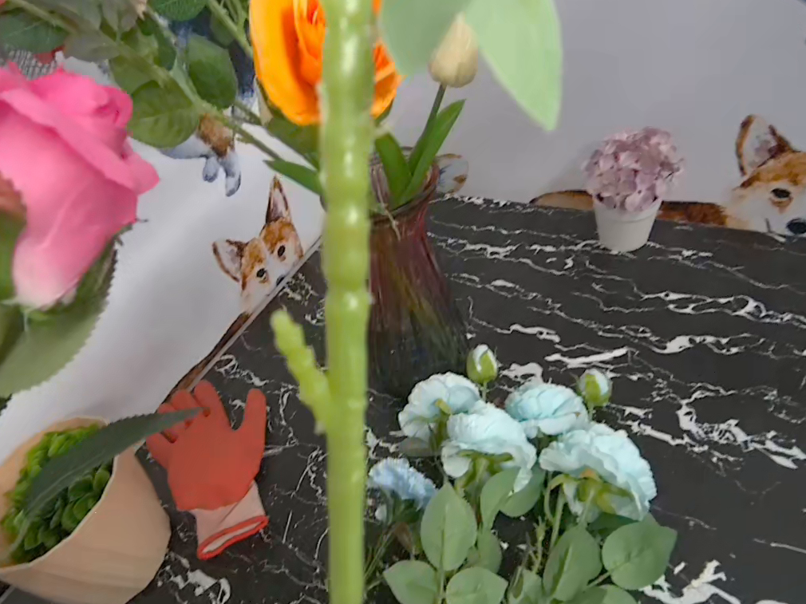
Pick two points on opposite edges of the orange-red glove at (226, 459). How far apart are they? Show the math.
Physical span ≈ 9.9 cm
Edge pixels: (170, 486), (264, 442)
Span in pixels = √((264 − 170)² + (486 − 442)²) = 104 px
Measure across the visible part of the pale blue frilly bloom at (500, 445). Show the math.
Physical span ≈ 6.6 cm
Edge pixels: (447, 436), (535, 451)
Span in pixels = √((535 − 447)² + (451 − 436)²) = 89 px
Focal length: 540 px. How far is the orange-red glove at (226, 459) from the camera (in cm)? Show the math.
Distance = focal length × physical span ÷ span in pixels = 540 × 9.9 ÷ 104 = 51.4 cm
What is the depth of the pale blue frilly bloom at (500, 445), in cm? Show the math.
Distance = focal length × physical span ÷ span in pixels = 540 × 6.6 ÷ 89 = 40.0 cm
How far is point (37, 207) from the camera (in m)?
0.12
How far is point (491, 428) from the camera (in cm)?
40.9
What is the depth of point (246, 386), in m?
0.63
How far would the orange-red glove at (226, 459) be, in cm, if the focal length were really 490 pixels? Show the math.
Distance = focal length × physical span ÷ span in pixels = 490 × 9.9 ÷ 104 = 46.6 cm
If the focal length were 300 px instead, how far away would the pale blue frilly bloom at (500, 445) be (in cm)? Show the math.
Distance = focal length × physical span ÷ span in pixels = 300 × 6.6 ÷ 89 = 22.2 cm
